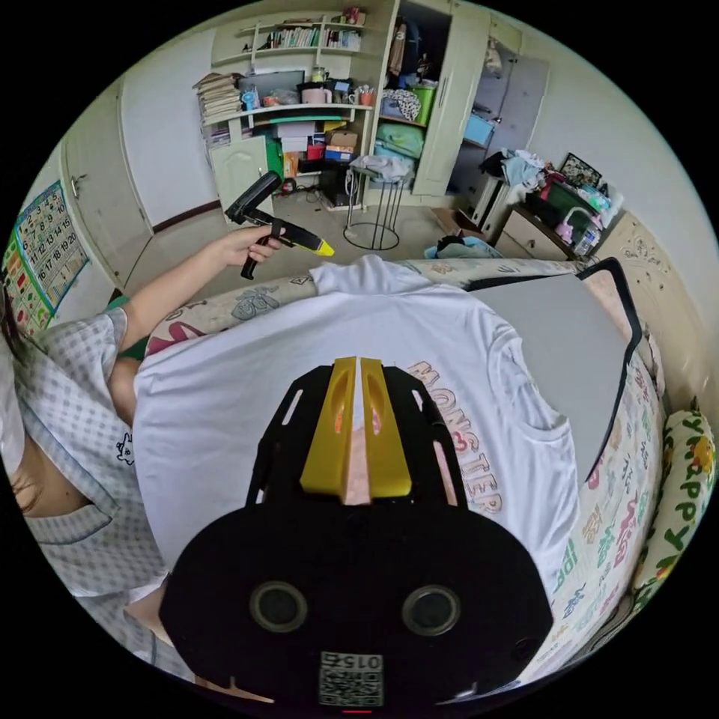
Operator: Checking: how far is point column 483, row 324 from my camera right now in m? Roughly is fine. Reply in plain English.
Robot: From the viewpoint of this photo, point column 483, row 324 is 0.35 m away.
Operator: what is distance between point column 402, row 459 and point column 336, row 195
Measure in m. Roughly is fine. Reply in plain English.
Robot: The estimated distance from point column 336, row 195 to point column 402, row 459 is 2.06 m.
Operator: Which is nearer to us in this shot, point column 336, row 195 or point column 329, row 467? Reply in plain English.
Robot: Out of point column 336, row 195 and point column 329, row 467, closest to the camera is point column 329, row 467.
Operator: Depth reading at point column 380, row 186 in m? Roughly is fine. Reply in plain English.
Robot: In camera coordinates, point column 380, row 186 has a depth of 1.61 m.
